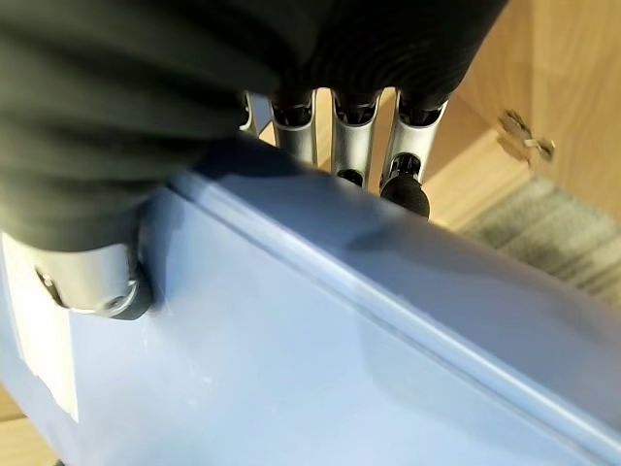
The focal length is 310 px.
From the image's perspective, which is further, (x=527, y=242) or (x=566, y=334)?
(x=527, y=242)

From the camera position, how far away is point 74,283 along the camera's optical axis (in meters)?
0.069

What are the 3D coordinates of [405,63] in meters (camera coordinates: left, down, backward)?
(-0.024, -0.040, -0.066)

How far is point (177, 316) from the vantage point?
0.272 feet

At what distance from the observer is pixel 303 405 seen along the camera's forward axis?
0.227ft

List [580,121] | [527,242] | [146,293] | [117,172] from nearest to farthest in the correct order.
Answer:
[117,172], [146,293], [580,121], [527,242]

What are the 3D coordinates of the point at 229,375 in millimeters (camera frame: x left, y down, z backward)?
(17, 33, -79)

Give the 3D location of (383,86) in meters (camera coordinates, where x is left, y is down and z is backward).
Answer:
(-0.021, -0.039, -0.074)

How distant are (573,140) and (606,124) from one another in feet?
0.186

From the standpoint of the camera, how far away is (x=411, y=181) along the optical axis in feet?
0.402

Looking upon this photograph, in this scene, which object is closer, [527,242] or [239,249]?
[239,249]

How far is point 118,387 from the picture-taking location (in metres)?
0.116

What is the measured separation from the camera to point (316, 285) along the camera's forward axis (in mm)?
58

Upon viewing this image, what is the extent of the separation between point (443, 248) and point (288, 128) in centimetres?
7.3

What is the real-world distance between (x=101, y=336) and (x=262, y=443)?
0.225 feet

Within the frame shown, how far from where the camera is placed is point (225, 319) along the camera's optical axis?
7.4 cm

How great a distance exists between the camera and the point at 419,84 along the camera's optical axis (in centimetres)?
7.5

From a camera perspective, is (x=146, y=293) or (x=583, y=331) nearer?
(x=583, y=331)

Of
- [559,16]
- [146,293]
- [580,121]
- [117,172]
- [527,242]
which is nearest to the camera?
[117,172]

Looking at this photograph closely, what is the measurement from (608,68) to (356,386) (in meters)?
0.342

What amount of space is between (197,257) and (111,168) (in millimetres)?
26

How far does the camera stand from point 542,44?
267 millimetres

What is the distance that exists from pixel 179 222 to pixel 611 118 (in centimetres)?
39.7
